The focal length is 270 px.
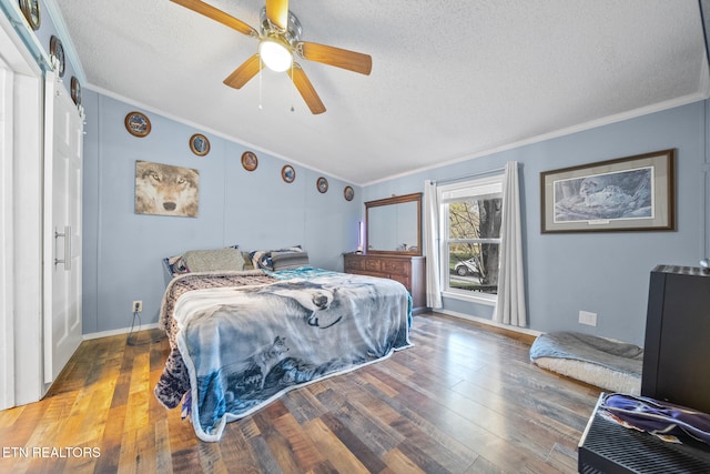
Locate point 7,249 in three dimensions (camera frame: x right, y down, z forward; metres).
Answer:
(-2.15, 0.08, 1.65)

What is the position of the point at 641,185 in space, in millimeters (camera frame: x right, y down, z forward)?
(2551, -454, 2367)

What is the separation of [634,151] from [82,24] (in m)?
4.82

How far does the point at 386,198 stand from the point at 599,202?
293 centimetres

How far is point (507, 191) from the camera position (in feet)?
10.3

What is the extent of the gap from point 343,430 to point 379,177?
405 centimetres

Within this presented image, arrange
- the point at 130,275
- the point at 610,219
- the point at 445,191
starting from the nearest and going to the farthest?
the point at 610,219, the point at 130,275, the point at 445,191

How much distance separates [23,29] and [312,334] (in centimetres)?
258

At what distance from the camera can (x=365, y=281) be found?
2689 millimetres

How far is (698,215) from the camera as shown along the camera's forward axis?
2.12 meters

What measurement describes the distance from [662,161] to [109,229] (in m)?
5.47

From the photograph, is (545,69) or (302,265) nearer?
(545,69)

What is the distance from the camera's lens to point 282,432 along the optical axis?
59.0 inches

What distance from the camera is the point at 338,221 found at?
16.7ft

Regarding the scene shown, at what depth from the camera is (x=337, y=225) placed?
506cm

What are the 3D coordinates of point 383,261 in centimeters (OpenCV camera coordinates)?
(46, 40, 432)

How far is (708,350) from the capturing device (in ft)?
2.77

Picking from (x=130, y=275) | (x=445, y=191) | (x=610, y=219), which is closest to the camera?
(x=610, y=219)

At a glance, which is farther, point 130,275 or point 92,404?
point 130,275

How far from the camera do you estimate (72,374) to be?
2.11m

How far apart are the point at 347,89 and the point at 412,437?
2737 millimetres

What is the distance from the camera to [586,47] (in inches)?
69.9

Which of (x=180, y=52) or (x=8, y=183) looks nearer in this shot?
(x=8, y=183)
